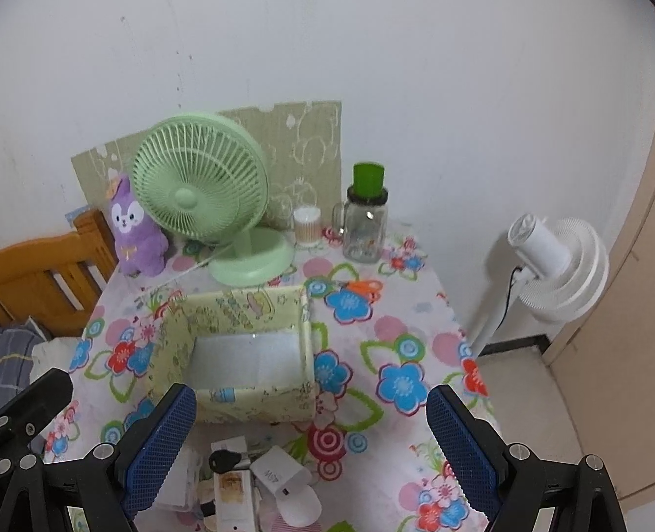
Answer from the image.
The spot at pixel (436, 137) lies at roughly 576 mm from the camera.
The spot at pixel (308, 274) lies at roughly 562 mm from the camera.
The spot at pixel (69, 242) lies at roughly 556 mm from the camera.
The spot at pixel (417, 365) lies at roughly 412 mm from the camera.
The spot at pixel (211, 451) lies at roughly 312 mm from the camera.
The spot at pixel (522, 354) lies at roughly 1213 mm from the camera.
